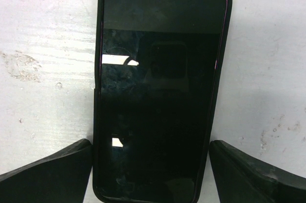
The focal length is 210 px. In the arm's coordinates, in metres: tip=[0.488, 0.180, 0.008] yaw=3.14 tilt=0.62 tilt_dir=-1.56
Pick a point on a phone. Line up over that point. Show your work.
Phone: pixel (154, 121)
Going straight down, the gripper lands at: (150, 141)
Error right in the picture ≈ 0.003 m
Error up in the picture ≈ 0.017 m
Picture right, in the arm's axes = (cos(yaw), sin(yaw)) = (cos(3.14), sin(3.14)) = (-1.000, 0.002)
Picture up, in the arm's axes = (-sin(yaw), cos(yaw)) = (-0.002, -1.000)
Move = error right × picture right + error up × picture up = 0.003 × (-1.000, 0.002) + 0.017 × (-0.002, -1.000) = (-0.003, -0.017) m
Goal = tip + move = (0.488, 0.180) + (-0.003, -0.017) = (0.485, 0.163) m
Distance to move = √((-0.003)² + (-0.017)²) = 0.017 m
Lined up before moving (within 0.02 m)? 0.017 < 0.02, so yes
